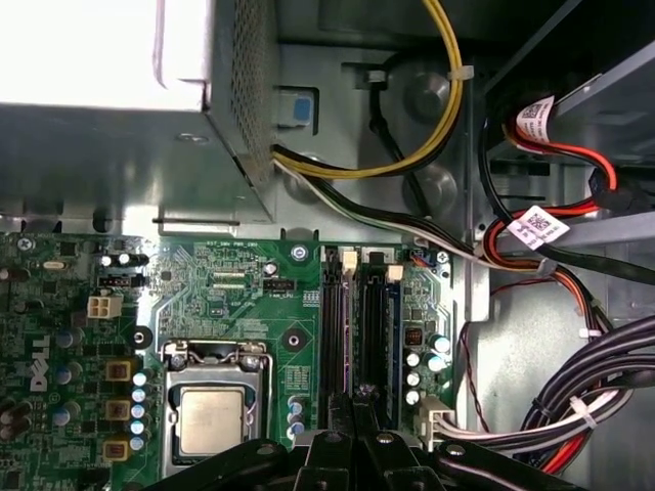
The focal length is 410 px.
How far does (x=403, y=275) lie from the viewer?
207 mm

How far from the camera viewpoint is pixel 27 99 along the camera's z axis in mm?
61

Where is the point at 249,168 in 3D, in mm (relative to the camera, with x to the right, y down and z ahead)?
(-21, -23, 112)

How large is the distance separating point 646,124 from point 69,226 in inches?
10.41

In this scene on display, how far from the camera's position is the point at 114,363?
0.616 ft

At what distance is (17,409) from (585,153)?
0.859ft

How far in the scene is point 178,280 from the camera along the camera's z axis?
0.656 feet

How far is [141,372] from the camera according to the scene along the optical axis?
0.189 metres

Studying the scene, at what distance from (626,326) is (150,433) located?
0.211 meters

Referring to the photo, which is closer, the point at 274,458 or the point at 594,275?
the point at 274,458

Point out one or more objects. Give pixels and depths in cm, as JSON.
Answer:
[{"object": "square silver processor socket", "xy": [211, 420], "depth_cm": 19.1}, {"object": "metal power supply box", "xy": [101, 61], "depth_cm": 6.2}, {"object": "blue-green ram stick", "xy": [391, 330], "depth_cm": 18.9}]

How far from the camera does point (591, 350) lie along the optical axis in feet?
0.517

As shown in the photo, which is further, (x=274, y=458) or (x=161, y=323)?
(x=161, y=323)

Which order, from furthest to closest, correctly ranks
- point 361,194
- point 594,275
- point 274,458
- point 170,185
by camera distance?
point 361,194, point 594,275, point 170,185, point 274,458

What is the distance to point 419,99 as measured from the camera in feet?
0.733

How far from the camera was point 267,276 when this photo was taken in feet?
0.662

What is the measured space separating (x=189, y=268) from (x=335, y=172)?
86 mm

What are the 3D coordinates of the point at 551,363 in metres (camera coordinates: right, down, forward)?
(0.127, 0.063, 0.226)
